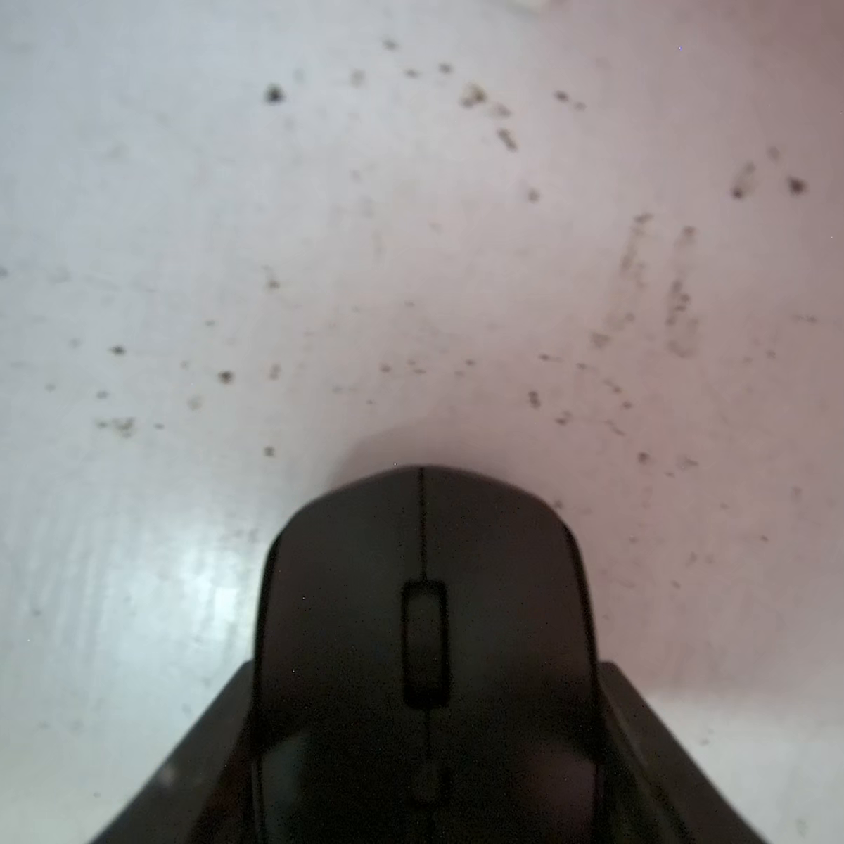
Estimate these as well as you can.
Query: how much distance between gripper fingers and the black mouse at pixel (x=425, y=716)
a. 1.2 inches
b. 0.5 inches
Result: a
